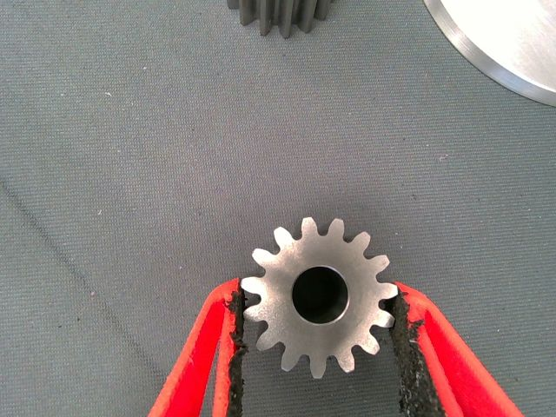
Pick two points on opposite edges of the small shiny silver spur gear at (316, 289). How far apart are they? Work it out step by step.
Actual size ≈ 3.6 cm
Endpoints: (299, 238), (346, 372)
Apparent size = √((346 − 299)² + (372 − 238)²) = 142 px
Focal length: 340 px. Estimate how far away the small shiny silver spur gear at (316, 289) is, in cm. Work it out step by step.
Distance from the camera = focal length × actual size / apparent size = 340 × 3.6 / 142 = 8.6 cm
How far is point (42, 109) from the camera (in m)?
0.115
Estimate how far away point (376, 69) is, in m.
0.126
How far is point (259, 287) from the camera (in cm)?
9.0
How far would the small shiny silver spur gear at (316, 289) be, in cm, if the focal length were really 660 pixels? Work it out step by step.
Distance from the camera = focal length × actual size / apparent size = 660 × 3.6 / 142 = 16.7 cm
